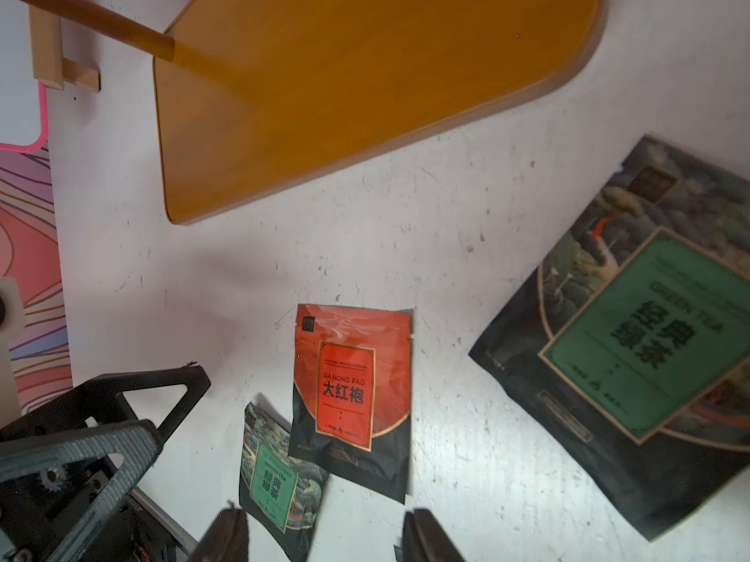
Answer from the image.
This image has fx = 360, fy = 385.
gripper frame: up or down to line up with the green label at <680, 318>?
up
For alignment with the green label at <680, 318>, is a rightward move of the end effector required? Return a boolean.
true
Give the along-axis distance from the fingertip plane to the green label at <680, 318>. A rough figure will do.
4 centimetres
